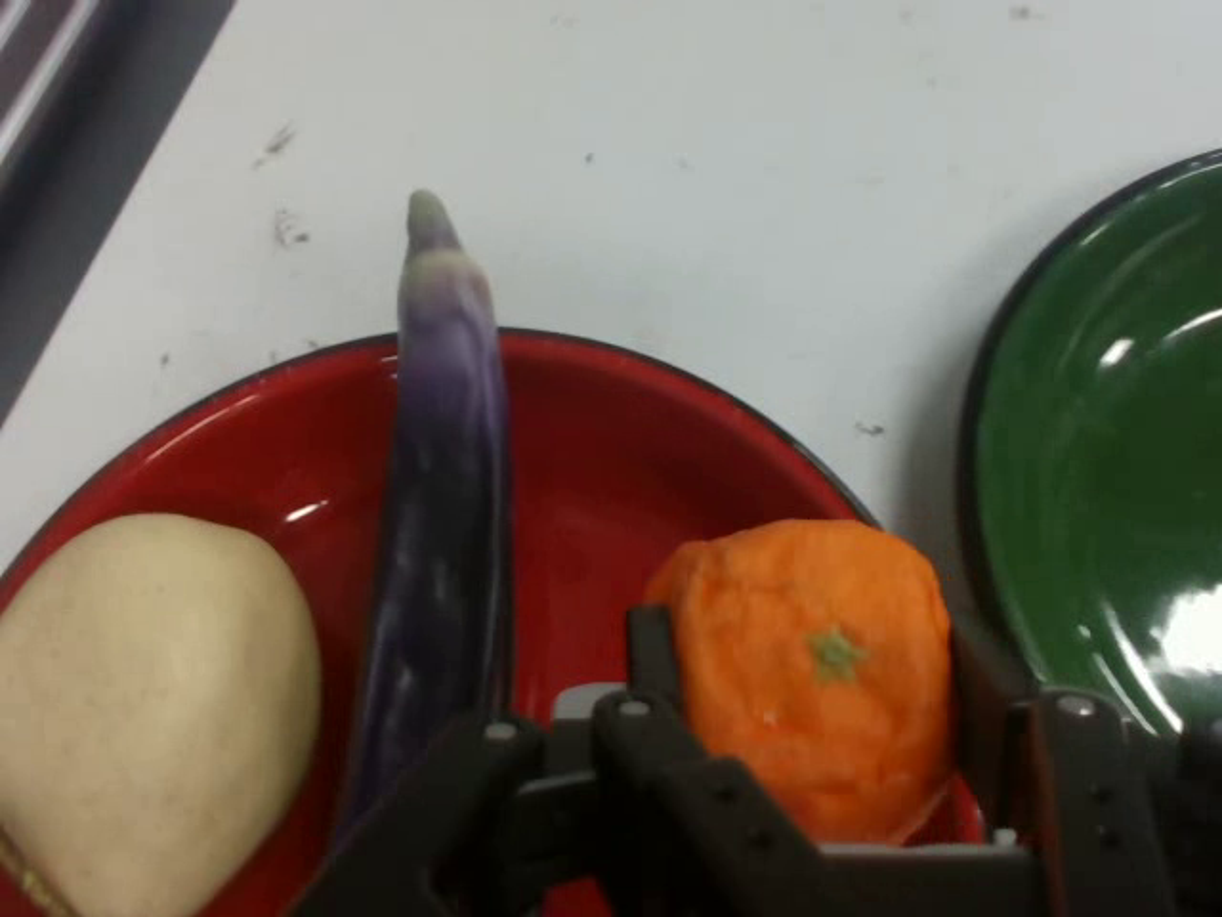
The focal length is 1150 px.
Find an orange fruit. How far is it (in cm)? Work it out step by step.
Location: (812, 667)
Edges: (682, 686), (950, 679)
Size in pixels = sqrt((950 - 682)^2 + (686 - 679)^2) = 268 px
Actual size: about 3.7 cm
Distance from the camera = focal length * actual size / size in pixels = 1150 * 3.7 / 268 = 15.9 cm
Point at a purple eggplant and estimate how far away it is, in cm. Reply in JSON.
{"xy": [449, 478], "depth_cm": 26.2}
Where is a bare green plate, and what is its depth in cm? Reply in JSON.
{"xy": [1106, 478], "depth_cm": 30.2}
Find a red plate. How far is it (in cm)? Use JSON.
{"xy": [631, 442], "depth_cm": 30.0}
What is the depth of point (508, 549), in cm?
27.0
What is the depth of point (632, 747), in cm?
12.6
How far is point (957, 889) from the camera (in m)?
0.104
